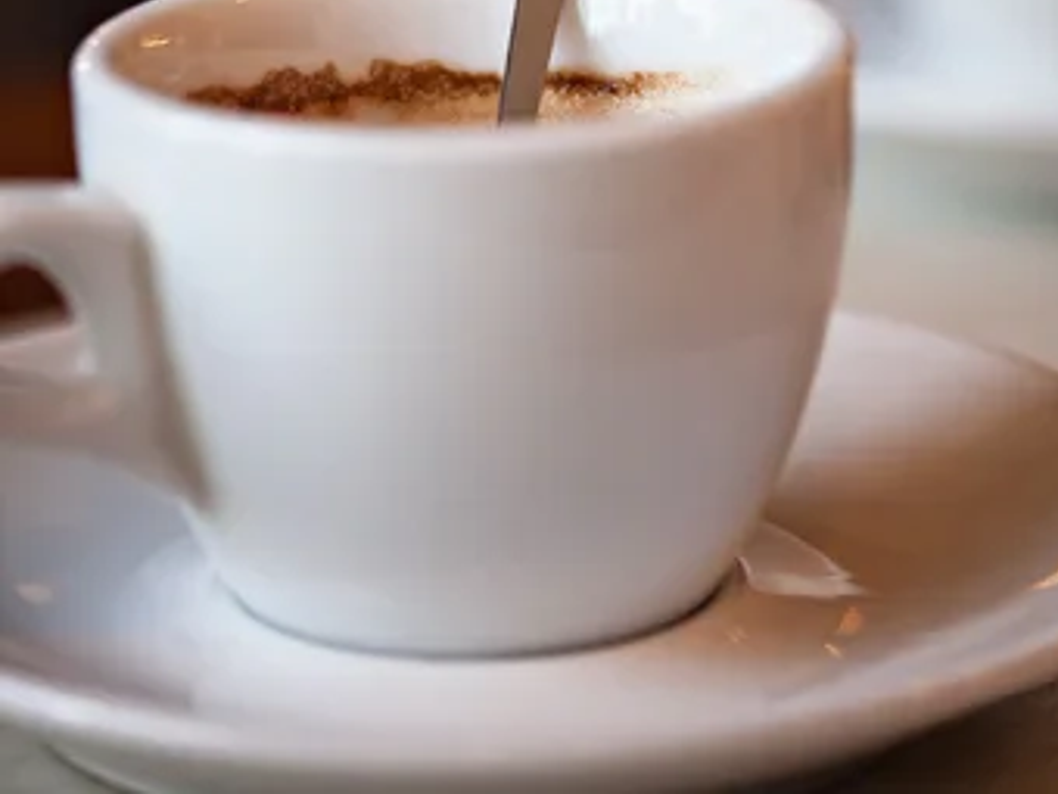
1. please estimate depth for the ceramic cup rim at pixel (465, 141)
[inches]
Looks like 18in.
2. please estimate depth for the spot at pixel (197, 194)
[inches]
Looks like 19in.
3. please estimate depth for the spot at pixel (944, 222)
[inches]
Looks like 27in.
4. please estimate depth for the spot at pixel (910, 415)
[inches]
Looks like 21in.
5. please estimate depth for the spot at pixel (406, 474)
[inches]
Looks like 19in.
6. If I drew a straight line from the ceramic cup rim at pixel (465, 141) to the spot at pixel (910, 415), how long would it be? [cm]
10cm or so.
